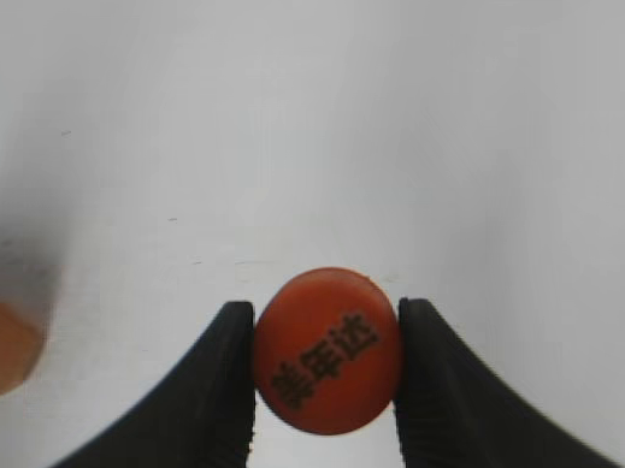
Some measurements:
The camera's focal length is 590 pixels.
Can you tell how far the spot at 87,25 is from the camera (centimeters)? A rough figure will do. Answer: The depth is 40 cm.
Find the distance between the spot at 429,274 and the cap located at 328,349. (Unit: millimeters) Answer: Best guess: 278 mm.
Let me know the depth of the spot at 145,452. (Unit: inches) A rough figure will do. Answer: About 3 in.
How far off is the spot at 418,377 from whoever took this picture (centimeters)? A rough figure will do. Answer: The camera is 10 cm from the spot at 418,377.
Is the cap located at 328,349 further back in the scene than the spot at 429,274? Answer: no
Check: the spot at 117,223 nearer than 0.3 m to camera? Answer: no
